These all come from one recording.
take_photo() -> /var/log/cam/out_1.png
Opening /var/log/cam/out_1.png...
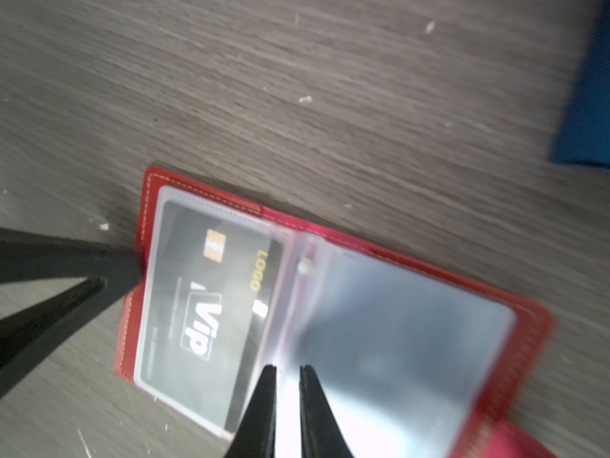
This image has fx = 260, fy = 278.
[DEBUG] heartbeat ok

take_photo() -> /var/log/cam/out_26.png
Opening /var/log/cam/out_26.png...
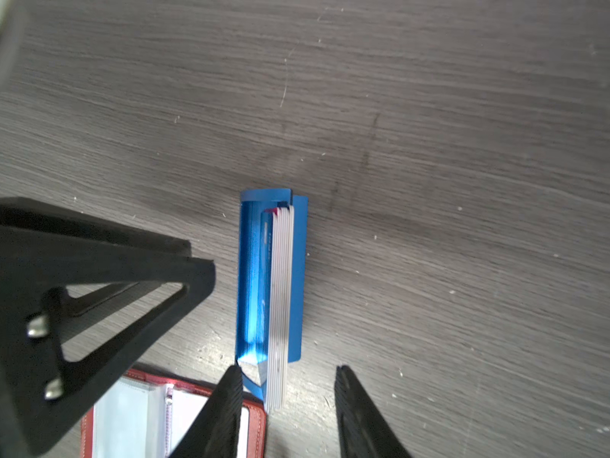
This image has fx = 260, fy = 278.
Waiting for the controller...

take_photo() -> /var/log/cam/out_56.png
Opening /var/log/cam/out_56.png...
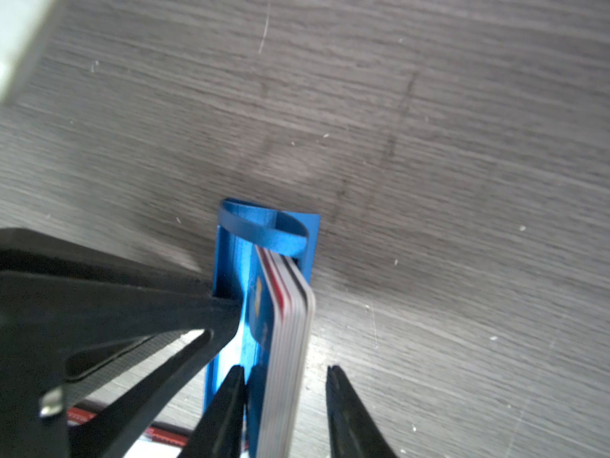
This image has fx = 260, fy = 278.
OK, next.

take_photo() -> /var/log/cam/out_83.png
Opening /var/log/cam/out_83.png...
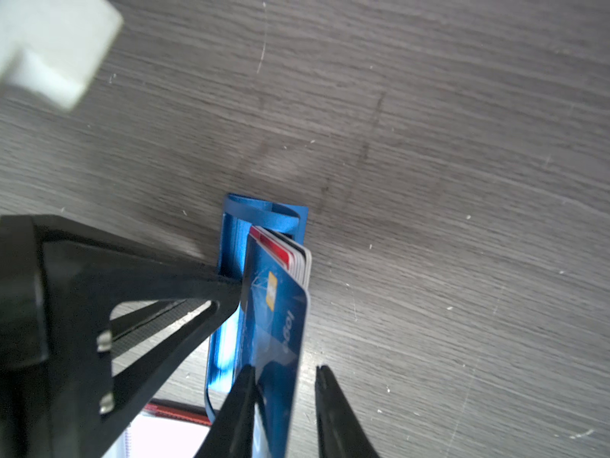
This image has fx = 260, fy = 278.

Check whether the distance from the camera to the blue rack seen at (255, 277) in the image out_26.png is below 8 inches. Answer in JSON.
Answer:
{"value": true}
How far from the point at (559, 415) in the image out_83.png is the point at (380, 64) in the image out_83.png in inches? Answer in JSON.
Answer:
{"value_in": 7.9}
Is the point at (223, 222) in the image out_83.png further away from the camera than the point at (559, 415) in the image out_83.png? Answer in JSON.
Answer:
{"value": false}
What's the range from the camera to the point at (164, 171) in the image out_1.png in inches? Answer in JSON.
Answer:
{"value_in": 4.2}
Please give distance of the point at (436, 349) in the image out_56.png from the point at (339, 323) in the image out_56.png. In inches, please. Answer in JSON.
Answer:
{"value_in": 1.8}
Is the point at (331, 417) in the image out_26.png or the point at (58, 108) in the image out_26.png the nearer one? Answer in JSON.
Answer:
{"value": "point at (331, 417) in the image out_26.png"}
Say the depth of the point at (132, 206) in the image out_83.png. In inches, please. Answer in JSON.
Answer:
{"value_in": 5.6}
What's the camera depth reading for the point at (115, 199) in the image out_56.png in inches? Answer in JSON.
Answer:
{"value_in": 4.9}
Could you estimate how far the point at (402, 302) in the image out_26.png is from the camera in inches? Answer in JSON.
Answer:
{"value_in": 6.5}
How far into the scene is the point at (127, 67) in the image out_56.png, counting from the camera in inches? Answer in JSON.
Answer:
{"value_in": 4.4}
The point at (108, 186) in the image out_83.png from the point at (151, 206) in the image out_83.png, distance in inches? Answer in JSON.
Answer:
{"value_in": 1.1}
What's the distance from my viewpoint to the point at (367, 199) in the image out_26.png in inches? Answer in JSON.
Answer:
{"value_in": 6.5}
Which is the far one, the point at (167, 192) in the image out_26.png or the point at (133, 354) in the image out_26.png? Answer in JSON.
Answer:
{"value": "point at (167, 192) in the image out_26.png"}
